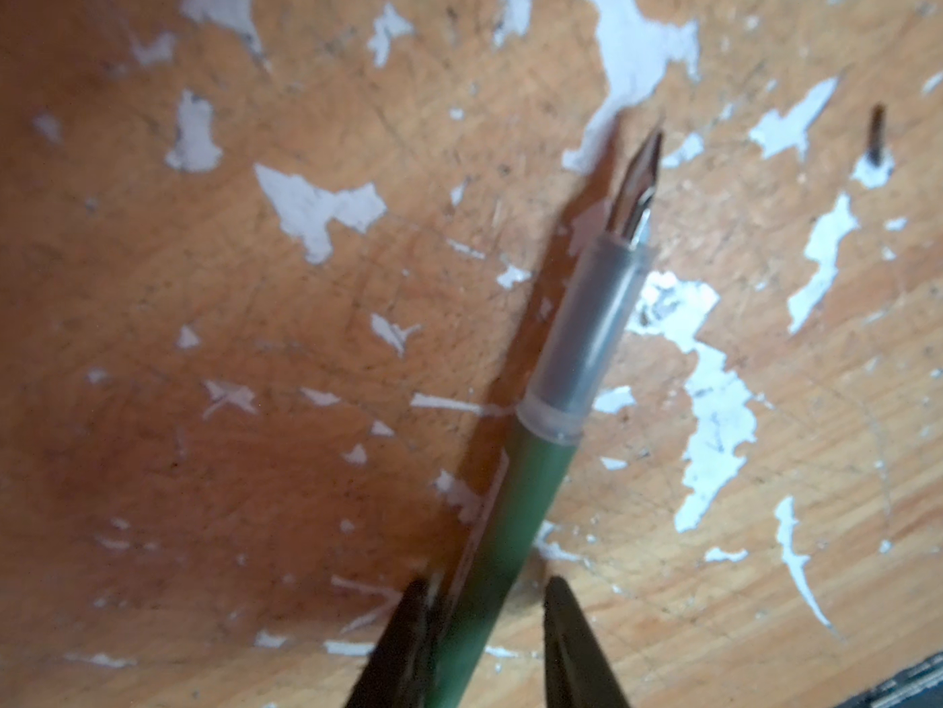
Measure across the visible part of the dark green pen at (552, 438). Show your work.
Actual size ≈ 1.1 cm
Edges: (513, 423), (576, 448)
Size in pixels = √((576 - 513)² + (448 - 423)²) = 68 px
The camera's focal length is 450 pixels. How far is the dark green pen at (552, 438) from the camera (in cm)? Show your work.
Depth = focal length · actual size / size in pixels = 450 · 1.1 / 68 = 7.3 cm
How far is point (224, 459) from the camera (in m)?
0.077
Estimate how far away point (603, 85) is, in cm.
6.5
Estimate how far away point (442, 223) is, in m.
0.069
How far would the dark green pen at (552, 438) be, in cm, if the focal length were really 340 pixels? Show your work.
Depth = focal length · actual size / size in pixels = 340 · 1.1 / 68 = 5.5 cm
